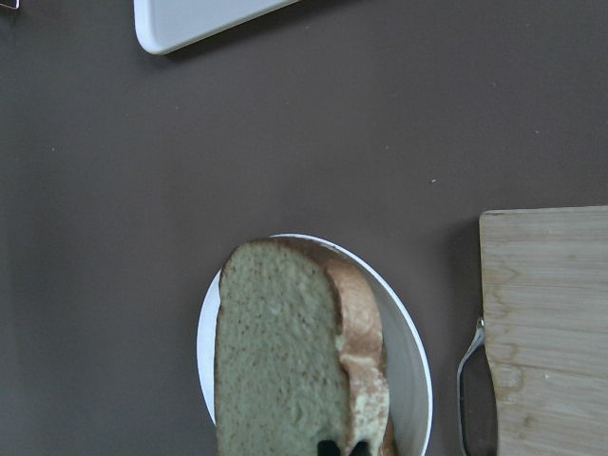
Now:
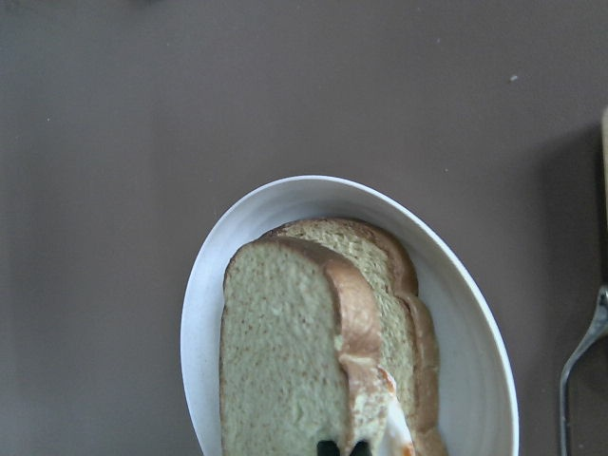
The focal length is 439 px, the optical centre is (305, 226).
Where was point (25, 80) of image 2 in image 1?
[25, 111]
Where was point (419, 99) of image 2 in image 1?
[374, 184]
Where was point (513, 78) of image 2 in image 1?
[433, 181]
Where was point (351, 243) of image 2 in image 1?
hidden
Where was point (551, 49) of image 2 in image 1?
[455, 166]
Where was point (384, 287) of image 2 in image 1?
hidden
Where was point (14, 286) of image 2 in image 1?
[14, 295]
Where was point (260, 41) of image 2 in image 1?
[257, 122]
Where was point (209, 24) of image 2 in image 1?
[213, 100]
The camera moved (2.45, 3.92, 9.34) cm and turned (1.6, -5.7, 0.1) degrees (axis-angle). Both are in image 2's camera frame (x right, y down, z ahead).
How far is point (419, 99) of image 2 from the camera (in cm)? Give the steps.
Same point in image 1: (374, 184)
Lens distortion: small
With the camera's turn undone = (374, 184) rotated by (-1.6, 5.7, -0.1) degrees = (419, 195)
Parallax in y = 195 - 99 = 96 px
Pixels from centre = 195 - 226 = -31 px
Depth = (focal length · move down - pixels from centre · move ahead) / parallax = (439 · 3.92 - (-31) · 9.34) / 96 = (1720.88 - (-289.54)) / 96 = 2010.42 / 96 = 20.9 cm
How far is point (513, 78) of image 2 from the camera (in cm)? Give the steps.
Same point in image 1: (433, 181)
Lens distortion: small
With the camera's turn undone = (433, 181) rotated by (-1.6, 5.7, -0.1) degrees = (482, 192)
Parallax in y = 192 - 78 = 114 px
Pixels from centre = 192 - 226 = -34 px
Depth = (focal length · move down - pixels from centre · move ahead) / parallax = (439 · 3.92 - (-34) · 9.34) / 114 = (1720.88 - (-317.56)) / 114 = 2038.44 / 114 = 17.9 cm
